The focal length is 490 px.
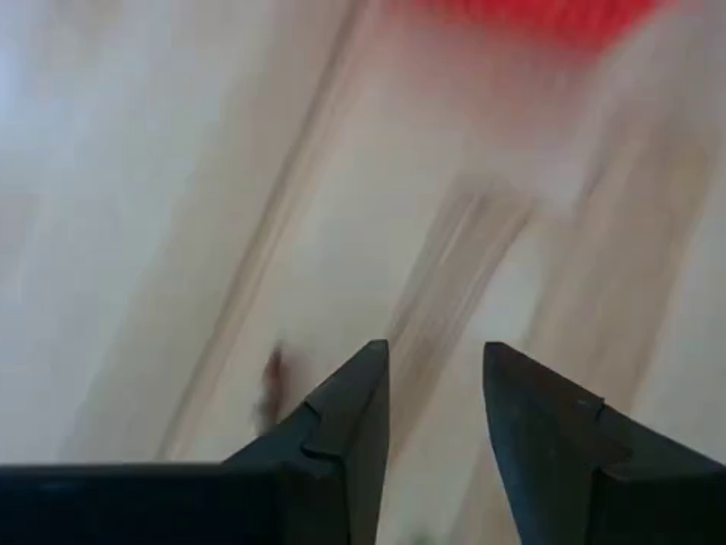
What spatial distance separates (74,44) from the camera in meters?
0.189

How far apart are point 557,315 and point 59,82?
20.0 cm

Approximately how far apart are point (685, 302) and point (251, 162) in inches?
6.34

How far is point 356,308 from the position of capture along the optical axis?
171mm

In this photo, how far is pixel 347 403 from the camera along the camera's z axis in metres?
0.074

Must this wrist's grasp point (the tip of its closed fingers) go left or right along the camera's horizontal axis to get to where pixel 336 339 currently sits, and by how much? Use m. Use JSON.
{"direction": "left", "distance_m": 0.026}

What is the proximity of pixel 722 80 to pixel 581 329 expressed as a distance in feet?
0.348

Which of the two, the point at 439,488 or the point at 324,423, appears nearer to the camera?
the point at 324,423

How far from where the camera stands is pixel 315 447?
61 mm

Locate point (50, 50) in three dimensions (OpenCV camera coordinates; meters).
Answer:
(-0.116, -0.082, 0.189)

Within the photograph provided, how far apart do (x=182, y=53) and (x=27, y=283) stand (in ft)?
0.327

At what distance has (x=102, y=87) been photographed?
186 mm

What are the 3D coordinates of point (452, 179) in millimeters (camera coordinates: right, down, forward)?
(32, -33, 173)

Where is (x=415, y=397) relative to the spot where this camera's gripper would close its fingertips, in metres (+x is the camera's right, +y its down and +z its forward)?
(0.001, 0.022, 0.058)

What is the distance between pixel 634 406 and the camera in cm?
16.1

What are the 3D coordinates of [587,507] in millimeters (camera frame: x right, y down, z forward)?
(28, 30, 59)

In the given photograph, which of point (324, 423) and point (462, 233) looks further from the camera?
point (462, 233)

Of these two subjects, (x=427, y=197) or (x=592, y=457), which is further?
(x=427, y=197)

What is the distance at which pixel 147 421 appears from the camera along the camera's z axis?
171 mm

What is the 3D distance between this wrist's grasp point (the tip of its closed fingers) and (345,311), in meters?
0.067

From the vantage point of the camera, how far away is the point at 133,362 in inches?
6.85

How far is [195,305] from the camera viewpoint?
0.175m

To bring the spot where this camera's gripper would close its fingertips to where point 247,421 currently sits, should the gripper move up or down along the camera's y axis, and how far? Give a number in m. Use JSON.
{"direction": "down", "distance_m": 0.031}

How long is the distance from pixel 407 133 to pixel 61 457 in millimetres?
164

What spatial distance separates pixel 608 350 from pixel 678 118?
88 millimetres
